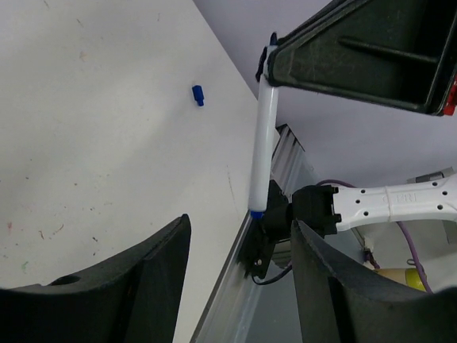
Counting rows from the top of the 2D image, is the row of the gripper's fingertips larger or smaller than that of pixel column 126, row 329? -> smaller
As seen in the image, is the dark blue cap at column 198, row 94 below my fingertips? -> no
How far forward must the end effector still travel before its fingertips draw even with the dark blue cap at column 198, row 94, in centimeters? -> 36.9 cm
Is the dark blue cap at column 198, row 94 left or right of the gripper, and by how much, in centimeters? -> left by 9.0 cm
